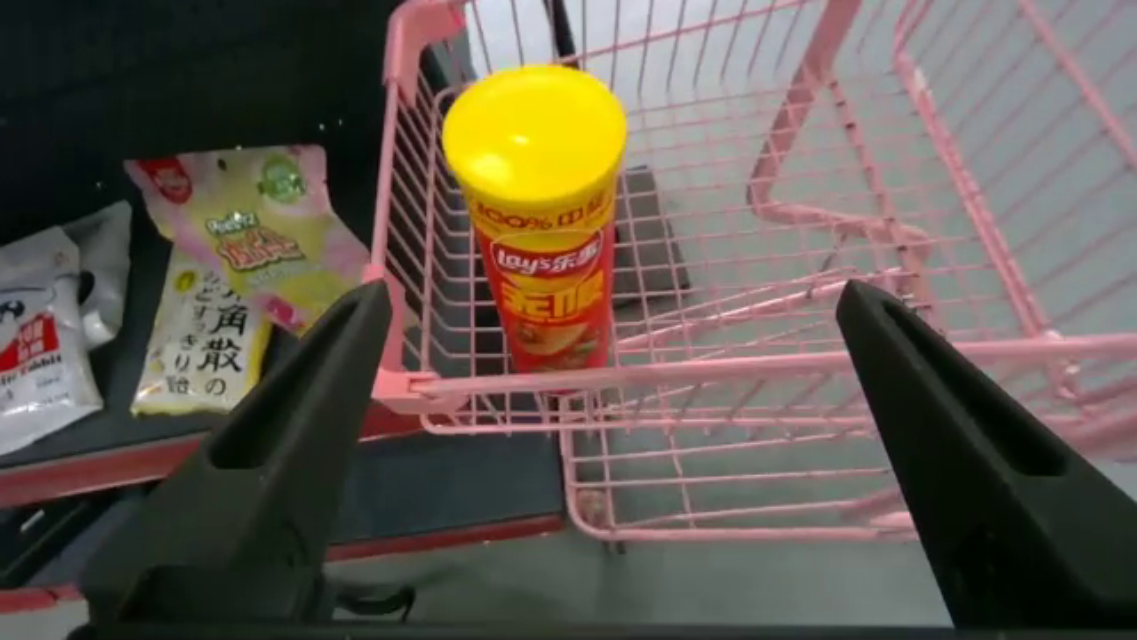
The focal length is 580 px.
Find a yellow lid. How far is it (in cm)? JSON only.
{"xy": [535, 127], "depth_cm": 22.9}
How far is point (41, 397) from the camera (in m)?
0.587
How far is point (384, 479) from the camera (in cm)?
91.9
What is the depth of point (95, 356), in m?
0.620
